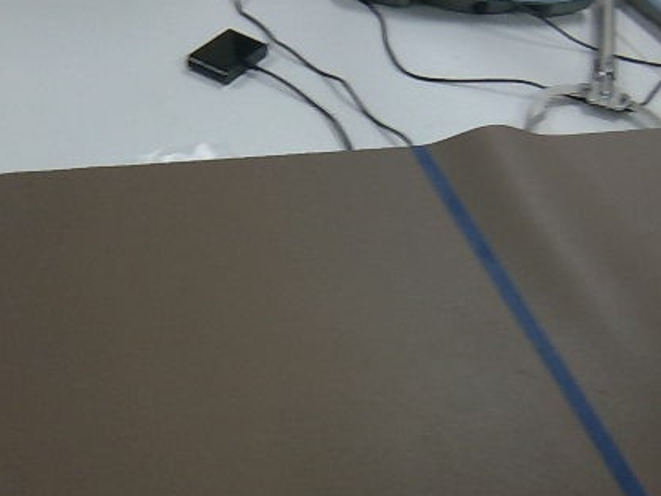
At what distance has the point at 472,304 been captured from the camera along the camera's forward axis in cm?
38.9

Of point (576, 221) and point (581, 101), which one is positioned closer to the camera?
point (576, 221)

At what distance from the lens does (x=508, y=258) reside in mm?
420

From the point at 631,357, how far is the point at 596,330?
0.02 meters

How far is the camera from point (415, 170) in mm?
486

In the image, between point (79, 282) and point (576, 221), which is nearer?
point (79, 282)

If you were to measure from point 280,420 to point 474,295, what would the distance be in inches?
5.39

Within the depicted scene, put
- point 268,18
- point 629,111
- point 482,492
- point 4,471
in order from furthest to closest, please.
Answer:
1. point 268,18
2. point 629,111
3. point 482,492
4. point 4,471

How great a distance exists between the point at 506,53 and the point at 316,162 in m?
0.34

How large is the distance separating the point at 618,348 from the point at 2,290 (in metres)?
0.30

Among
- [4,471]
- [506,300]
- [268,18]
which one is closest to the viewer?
[4,471]

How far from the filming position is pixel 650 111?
663 millimetres

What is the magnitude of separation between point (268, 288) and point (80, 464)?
0.419 feet

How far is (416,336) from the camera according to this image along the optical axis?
0.36 metres

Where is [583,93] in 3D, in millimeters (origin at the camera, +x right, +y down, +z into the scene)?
(223, -136, 666)

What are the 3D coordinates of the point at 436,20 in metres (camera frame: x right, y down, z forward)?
(0.106, -0.228, 0.764)

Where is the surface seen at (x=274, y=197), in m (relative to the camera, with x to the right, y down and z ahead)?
(-0.033, -0.029, 0.434)

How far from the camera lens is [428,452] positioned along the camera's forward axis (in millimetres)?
311

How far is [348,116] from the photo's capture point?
583mm

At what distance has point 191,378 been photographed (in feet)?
1.06

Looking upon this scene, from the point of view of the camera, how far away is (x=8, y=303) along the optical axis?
0.34 m

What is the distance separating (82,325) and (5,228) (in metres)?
0.08

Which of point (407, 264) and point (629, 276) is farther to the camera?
point (629, 276)
